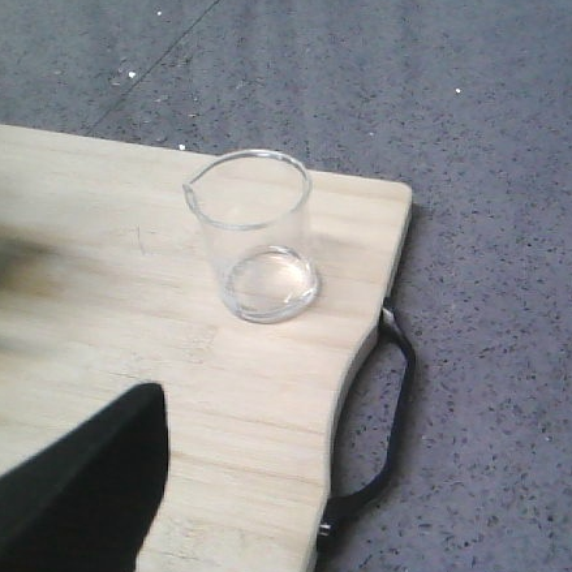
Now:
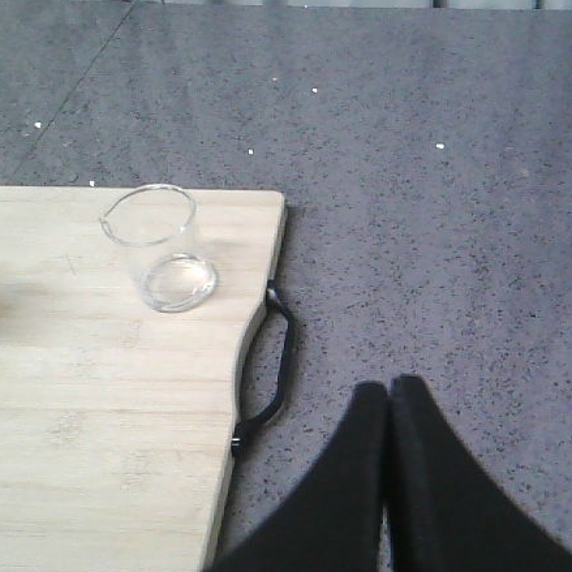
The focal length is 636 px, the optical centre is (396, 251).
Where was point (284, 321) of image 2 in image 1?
[400, 356]
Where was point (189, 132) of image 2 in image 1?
[301, 102]
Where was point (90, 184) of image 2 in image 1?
[180, 147]
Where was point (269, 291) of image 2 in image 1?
[385, 312]
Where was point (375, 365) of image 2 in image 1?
[523, 442]
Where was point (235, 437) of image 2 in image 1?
[324, 522]
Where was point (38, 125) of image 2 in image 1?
[132, 75]
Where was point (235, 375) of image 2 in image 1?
[331, 427]
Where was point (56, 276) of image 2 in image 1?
[121, 254]
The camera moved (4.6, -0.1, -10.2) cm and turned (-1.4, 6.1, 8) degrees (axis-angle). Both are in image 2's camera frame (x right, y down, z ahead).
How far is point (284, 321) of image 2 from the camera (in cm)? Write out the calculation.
Same point in image 1: (400, 356)
Lens distortion: small
Corrected for the turn = (400, 356) rotated by (1.4, -6.1, -8) degrees = (346, 344)
Parallax in x = 346 - 284 = 62 px
Pixels from centre = 346 - 396 = -50 px
Depth = (focal length * move right - pixels from centre * move ahead) / parallax = (636 * 4.6 - (-50) * (-10.2)) / 62 = (2925.6 - 510) / 62 = 2415.6 / 62 = 39.0 cm
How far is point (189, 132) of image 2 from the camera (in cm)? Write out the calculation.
Same point in image 1: (301, 102)
Lens distortion: small
Corrected for the turn = (301, 102) rotated by (1.4, -6.1, -8) degrees = (208, 102)
Parallax in y = 102 - 132 = -30 px
Pixels from centre = 102 - 251 = -149 px
Depth = (focal length * move down - pixels from centre * move ahead) / parallax = (636 * (-0.1) - (-149) * (-10.2)) / (-30) = (-63.6 - 1519.8) / (-30) = -1583.4 / (-30) = 52.8 cm
